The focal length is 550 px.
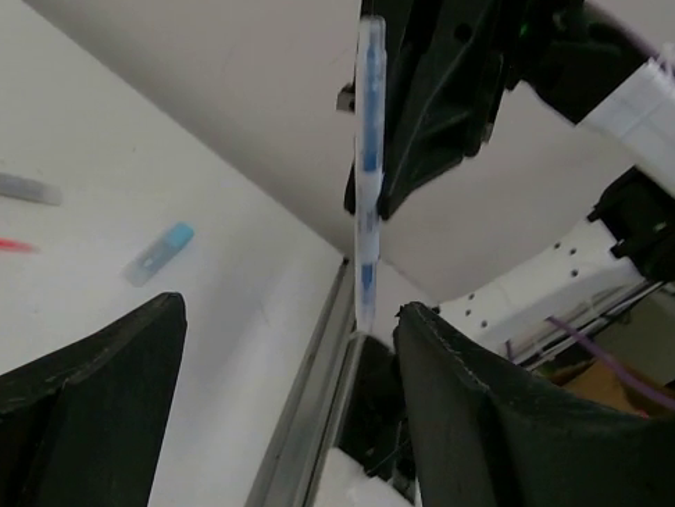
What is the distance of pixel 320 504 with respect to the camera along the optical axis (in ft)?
1.764

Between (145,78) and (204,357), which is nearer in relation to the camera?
(204,357)

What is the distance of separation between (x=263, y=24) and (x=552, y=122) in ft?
1.402

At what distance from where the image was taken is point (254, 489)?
508mm

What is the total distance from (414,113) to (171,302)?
0.414 ft

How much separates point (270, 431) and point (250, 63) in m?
0.530

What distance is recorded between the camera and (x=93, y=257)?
0.558 meters

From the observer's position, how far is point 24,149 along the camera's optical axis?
59.2cm

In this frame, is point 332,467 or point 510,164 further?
point 510,164

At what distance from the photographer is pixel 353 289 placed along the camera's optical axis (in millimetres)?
830

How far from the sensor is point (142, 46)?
0.827m

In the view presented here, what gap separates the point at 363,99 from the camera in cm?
18.3

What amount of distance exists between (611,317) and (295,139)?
0.560m

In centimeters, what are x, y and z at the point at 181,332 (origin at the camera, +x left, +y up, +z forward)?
(4.1, -2.1, 14.3)

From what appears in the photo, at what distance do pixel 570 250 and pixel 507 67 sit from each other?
32.8 centimetres

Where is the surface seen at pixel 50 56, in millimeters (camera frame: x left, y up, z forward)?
(397, 273, 727)

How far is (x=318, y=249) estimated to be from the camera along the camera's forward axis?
0.840 meters

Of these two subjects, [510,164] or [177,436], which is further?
[510,164]

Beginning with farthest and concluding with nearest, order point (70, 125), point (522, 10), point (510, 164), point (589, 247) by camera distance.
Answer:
1. point (510, 164)
2. point (70, 125)
3. point (589, 247)
4. point (522, 10)

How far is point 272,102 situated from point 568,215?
18.63 inches

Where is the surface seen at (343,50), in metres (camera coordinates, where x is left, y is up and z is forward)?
(-0.008, 0.286, 0.767)

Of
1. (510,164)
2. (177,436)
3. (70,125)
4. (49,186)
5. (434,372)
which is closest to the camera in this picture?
(434,372)

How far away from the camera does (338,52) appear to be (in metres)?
0.770
